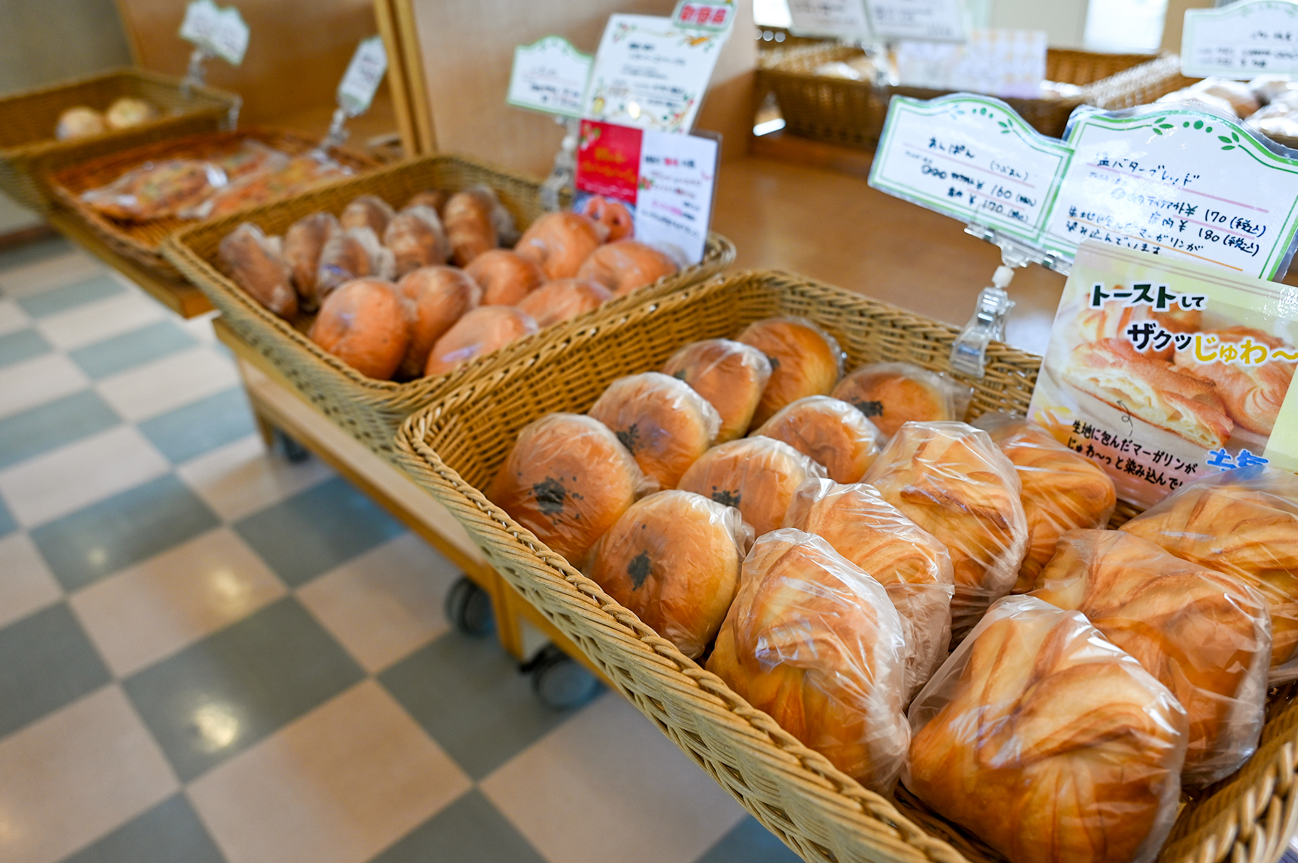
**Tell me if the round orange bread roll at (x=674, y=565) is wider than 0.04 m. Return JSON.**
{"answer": true}

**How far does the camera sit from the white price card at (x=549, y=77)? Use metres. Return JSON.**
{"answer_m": 0.896}

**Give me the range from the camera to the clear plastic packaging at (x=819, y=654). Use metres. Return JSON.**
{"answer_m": 0.447}

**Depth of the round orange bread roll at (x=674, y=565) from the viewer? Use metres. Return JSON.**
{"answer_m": 0.517}

